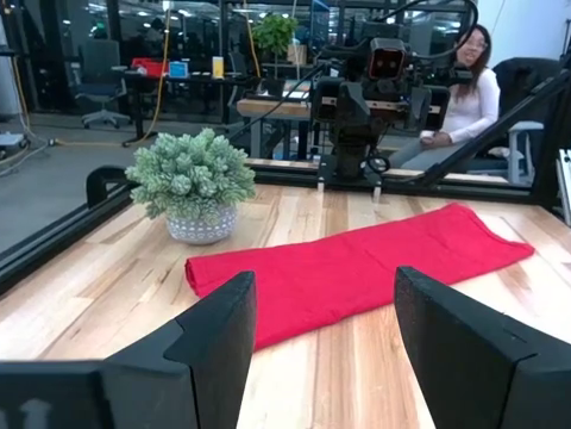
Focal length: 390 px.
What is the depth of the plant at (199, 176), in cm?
48.3
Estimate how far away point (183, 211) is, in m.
0.455
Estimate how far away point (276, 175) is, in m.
0.772
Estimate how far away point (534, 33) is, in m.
3.697
